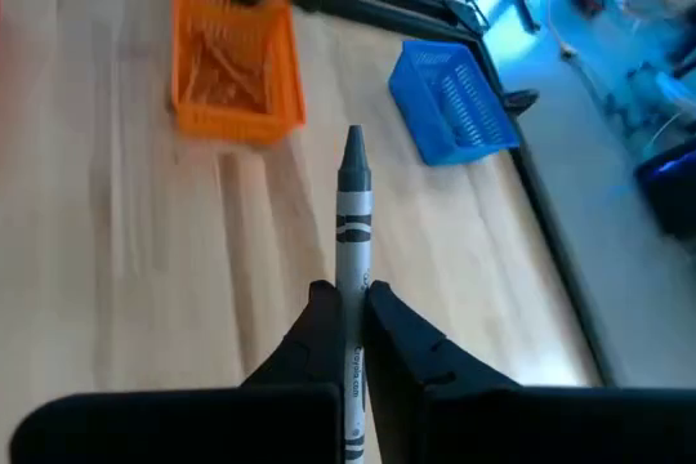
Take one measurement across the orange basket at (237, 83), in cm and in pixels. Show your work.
Real span ≈ 11.5 cm
Opposite edges: (173, 72), (298, 72)
Span in pixels = 298 - 173 = 125 px
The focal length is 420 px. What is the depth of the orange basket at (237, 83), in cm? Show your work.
Distance from the camera = focal length × real span / span in pixels = 420 × 11.5 / 125 = 38.6 cm
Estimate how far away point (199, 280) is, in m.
0.33
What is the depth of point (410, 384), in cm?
6.4
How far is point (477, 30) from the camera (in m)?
0.64
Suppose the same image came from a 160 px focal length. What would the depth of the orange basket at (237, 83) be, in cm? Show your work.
Distance from the camera = focal length × real span / span in pixels = 160 × 11.5 / 125 = 14.7 cm
